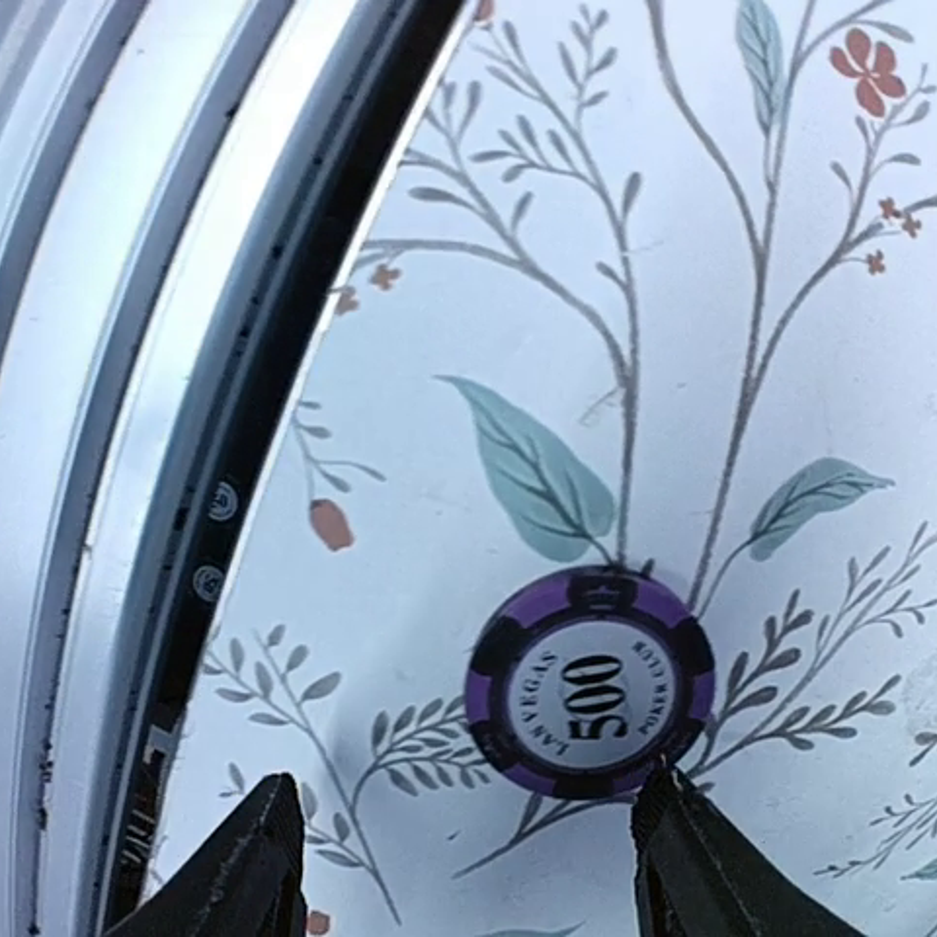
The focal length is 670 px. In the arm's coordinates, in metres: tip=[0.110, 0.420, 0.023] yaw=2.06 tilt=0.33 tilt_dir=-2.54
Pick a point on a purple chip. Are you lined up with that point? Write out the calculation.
Purple chip: pixel (590, 682)
Spot straight below the gripper: (473, 761)
Offset right in the picture ≈ 0.018 m
Offset up in the picture ≈ 0.019 m
Picture right, in the arm's axes = (cos(yaw), sin(yaw)) = (cos(2.06), sin(2.06)) = (-0.470, 0.883)
Picture up, in the arm's axes = (-sin(yaw), cos(yaw)) = (-0.883, -0.470)
Move = offset right · picture right + offset up · picture up = 0.018 · (-0.470, 0.883) + 0.019 · (-0.883, -0.470) = (-0.025, 0.007) m
New position = tip + move = (0.110, 0.420) + (-0.025, 0.007) = (0.085, 0.427) m
Distance to move = √((-0.025)² + 0.007²) = 0.026 m
Lined up (within 0.02 m)? 0.026 ≥ 0.02, so no
